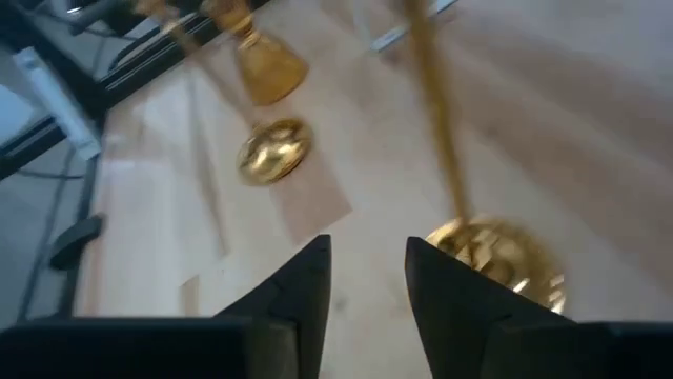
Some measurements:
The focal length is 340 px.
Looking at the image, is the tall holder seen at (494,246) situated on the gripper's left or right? I'm going with right.
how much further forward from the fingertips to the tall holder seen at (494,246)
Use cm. That'd be 4.7 centimetres.
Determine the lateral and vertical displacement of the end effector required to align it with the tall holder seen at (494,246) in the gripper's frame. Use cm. Move 6.4 centimetres right and 2.6 centimetres down.
